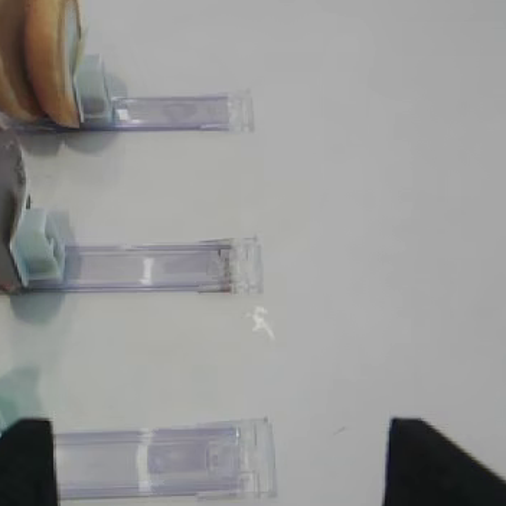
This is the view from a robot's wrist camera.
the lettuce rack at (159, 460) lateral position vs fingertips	Left: 29 millimetres
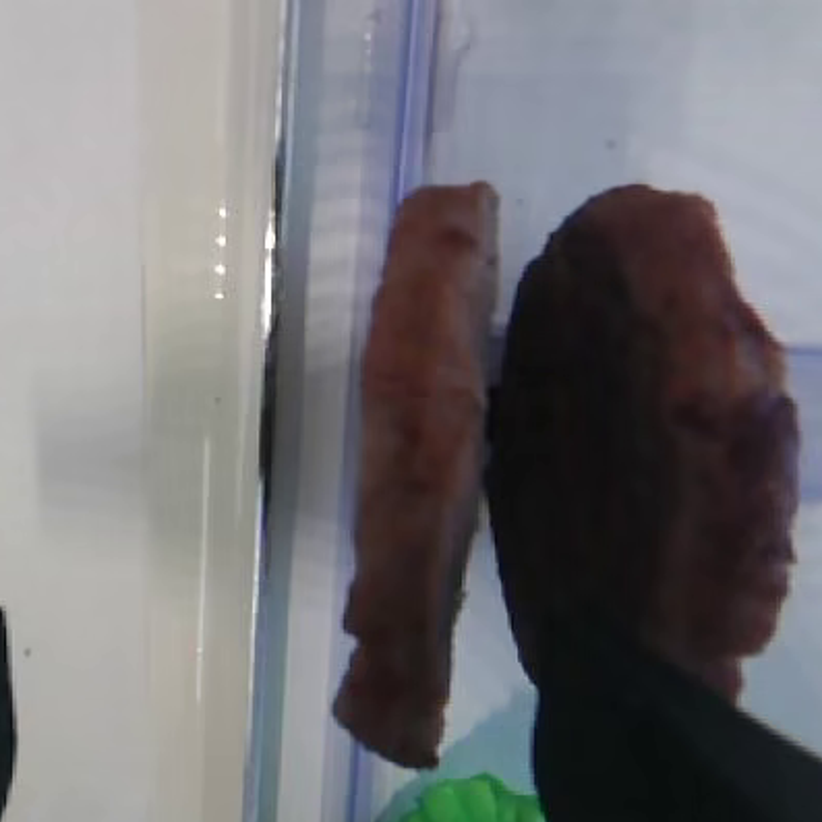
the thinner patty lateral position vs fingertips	Right: 20 millimetres
